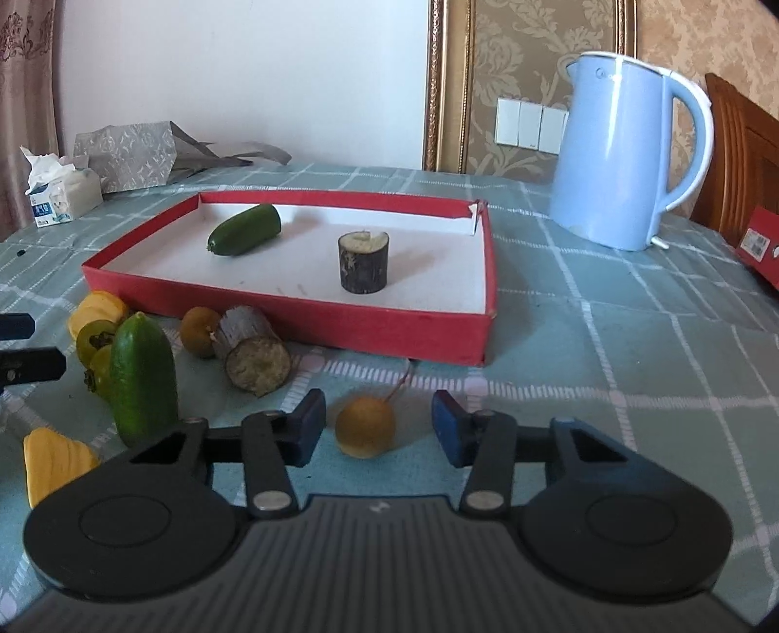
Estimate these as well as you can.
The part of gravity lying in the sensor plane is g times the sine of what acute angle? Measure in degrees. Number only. 54
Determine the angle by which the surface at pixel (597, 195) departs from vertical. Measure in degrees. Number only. 11
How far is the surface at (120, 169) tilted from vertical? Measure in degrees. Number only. 25
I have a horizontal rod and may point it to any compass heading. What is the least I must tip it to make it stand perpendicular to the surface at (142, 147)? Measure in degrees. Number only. 4
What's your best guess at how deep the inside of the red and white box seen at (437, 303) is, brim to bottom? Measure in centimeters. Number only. 3.3
